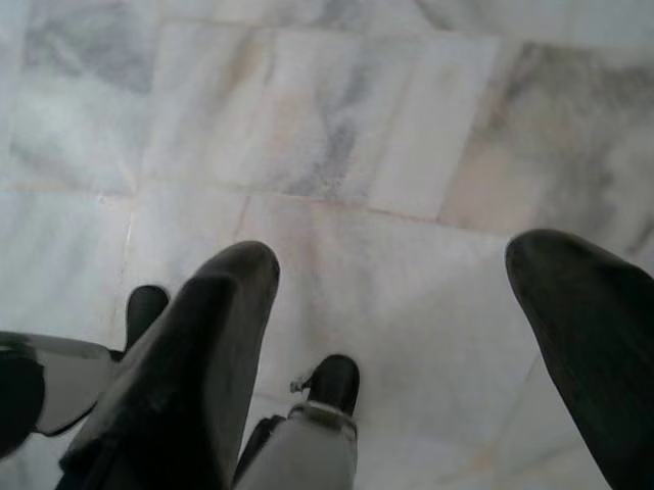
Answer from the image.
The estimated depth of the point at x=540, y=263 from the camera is 9 cm.
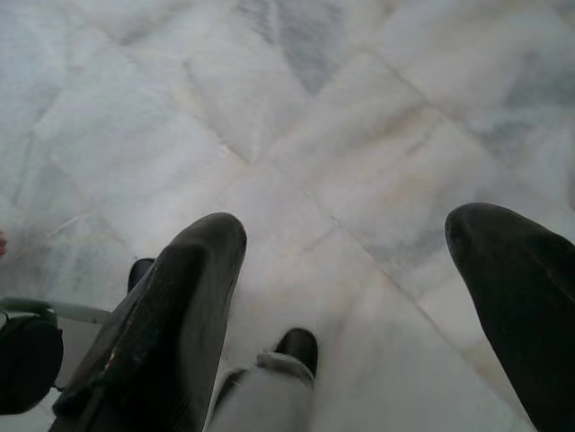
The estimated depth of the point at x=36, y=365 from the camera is 31 cm.
